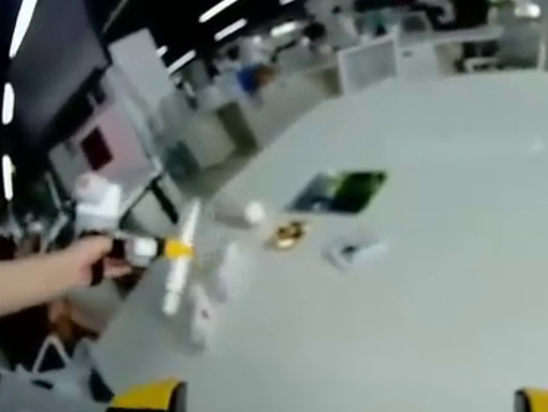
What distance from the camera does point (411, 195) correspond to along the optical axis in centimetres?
42.3

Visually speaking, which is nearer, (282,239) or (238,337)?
(238,337)

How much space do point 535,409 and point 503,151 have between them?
1.608 ft

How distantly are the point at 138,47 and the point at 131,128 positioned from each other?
4.271 m

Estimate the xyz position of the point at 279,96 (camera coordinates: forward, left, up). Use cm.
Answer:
(281.4, -1.3, 103.4)

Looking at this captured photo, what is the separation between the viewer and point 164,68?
4222mm

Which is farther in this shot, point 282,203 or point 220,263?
point 282,203

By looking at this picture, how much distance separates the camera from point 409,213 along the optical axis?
1.285ft

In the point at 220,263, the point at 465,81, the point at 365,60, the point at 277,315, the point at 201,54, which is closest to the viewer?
the point at 277,315

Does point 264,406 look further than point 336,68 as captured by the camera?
No

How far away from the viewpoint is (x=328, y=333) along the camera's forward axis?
29.5 centimetres

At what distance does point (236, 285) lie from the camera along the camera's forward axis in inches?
17.44

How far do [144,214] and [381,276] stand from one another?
2048 millimetres

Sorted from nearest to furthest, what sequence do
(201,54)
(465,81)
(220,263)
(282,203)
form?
(220,263), (282,203), (465,81), (201,54)

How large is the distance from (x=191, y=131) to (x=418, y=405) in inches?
152.94

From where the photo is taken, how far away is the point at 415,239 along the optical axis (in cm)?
34.6

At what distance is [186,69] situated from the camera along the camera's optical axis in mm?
5053

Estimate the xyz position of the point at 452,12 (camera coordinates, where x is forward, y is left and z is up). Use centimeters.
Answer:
(303.1, -210.4, 267.9)

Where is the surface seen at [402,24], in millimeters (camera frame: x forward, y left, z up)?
(3550, -1594, 2616)

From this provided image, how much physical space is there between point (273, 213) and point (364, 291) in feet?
0.926

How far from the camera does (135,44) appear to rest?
3917mm

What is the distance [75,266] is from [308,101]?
2.710 meters

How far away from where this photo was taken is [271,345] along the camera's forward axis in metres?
0.319
